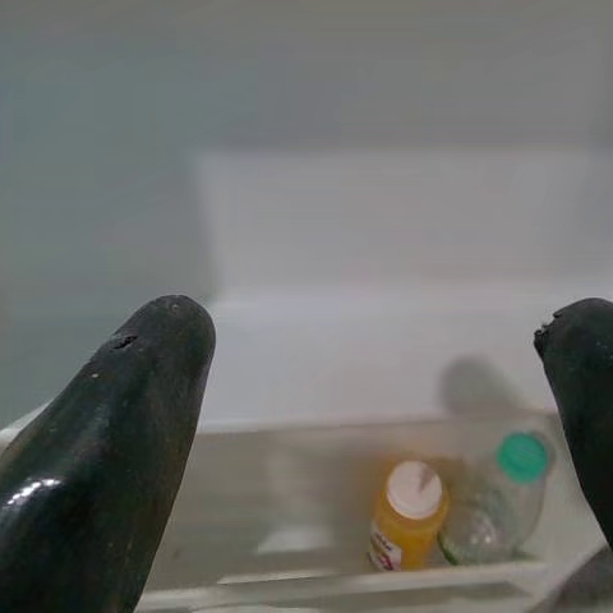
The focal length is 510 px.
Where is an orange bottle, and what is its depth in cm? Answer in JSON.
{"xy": [411, 503], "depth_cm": 35.1}
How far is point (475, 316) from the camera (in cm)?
22.0
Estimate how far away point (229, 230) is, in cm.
19.4
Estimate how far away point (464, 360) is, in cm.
20.7
